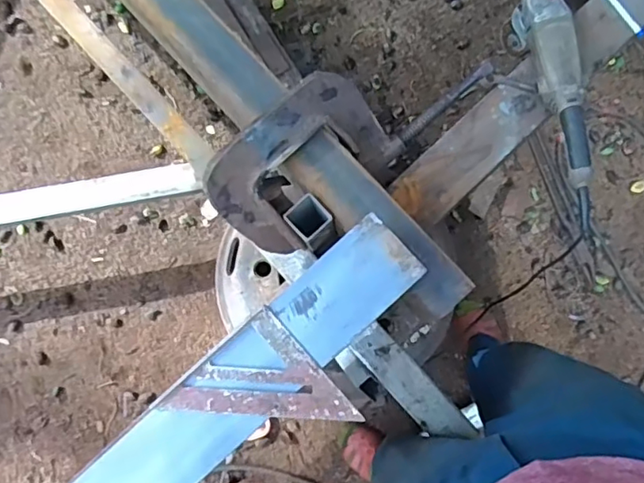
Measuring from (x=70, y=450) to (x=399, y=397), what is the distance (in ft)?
3.000

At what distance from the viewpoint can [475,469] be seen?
0.527 m

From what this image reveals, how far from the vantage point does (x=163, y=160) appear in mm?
1490

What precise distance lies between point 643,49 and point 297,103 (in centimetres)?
110.4

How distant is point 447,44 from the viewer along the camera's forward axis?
1.482m

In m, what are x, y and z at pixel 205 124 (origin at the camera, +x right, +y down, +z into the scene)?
(-0.293, -0.297, 1.495)

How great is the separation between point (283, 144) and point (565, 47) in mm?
489

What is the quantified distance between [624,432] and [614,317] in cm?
94.3

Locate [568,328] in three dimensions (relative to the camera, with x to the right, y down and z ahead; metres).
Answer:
(0.583, 0.206, 1.351)

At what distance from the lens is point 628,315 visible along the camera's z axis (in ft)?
4.407

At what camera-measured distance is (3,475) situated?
4.594ft

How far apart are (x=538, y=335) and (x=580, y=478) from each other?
103.5 cm

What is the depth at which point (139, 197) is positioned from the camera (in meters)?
1.189

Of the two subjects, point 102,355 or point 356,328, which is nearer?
point 356,328

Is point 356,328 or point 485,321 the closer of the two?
point 356,328

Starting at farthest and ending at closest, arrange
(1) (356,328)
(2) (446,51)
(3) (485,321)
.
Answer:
1. (2) (446,51)
2. (3) (485,321)
3. (1) (356,328)

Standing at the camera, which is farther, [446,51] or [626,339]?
[446,51]

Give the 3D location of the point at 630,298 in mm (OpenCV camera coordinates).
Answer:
(731, 134, 1347)

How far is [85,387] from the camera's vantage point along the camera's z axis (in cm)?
142.0

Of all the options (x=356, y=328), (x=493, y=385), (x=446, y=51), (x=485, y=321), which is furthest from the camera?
(x=446, y=51)

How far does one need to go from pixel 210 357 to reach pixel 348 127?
36.2cm

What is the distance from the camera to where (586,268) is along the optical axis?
135.6 centimetres

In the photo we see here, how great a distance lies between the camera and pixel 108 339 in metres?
1.429
